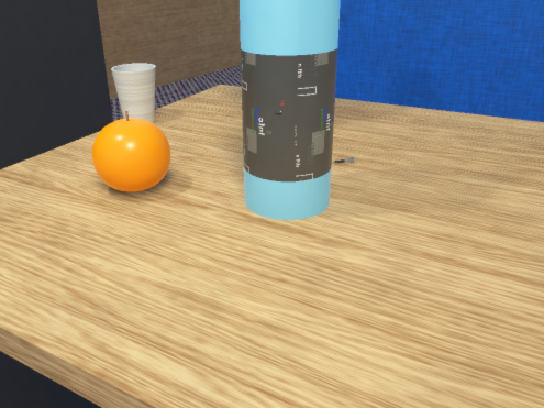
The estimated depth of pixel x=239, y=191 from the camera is 0.538 metres.
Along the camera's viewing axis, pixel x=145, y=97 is 0.727 metres out.
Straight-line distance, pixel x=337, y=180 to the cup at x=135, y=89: 0.341 metres.
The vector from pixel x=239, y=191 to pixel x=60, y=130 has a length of 0.681 metres.
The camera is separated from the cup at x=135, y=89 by 0.714 metres.
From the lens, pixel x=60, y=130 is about 1.053 metres away.
